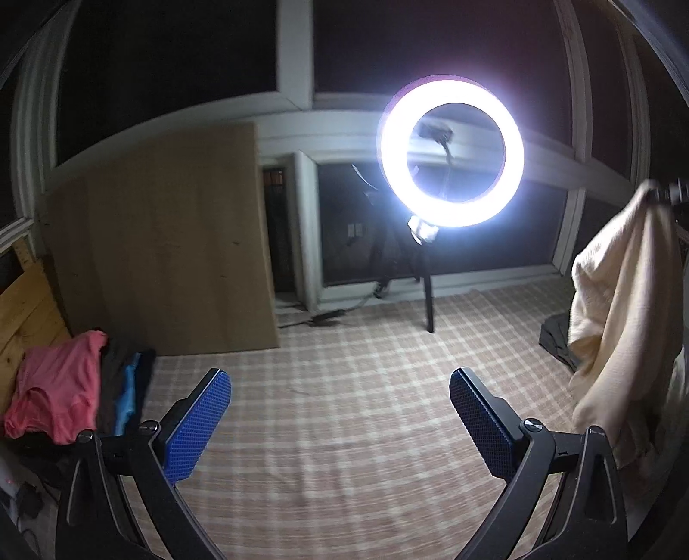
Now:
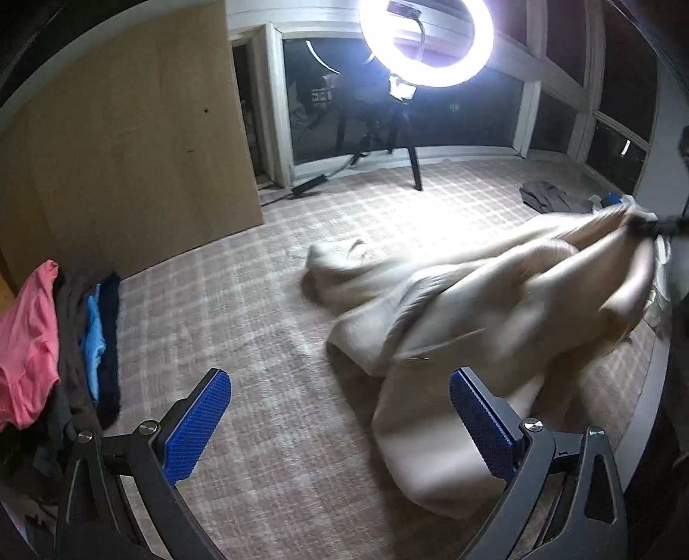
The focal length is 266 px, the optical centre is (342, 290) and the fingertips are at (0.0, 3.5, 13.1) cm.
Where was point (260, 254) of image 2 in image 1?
[265, 379]
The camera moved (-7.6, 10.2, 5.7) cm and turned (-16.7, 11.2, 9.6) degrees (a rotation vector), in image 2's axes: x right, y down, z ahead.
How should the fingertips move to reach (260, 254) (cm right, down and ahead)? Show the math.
In image 1: (265, 379)
Lens distortion: too large to triangulate
Depth by eye: about 35.1 cm
Right of the camera: about -11.3 cm
Down from the camera: about -4.9 cm
Offset = (right, down, depth) - fingertips = (-11.3, -4.9, 35.1) - (0.0, 3.5, 13.1) = (-11.3, -8.4, 22.0) cm
Between the fingers? no
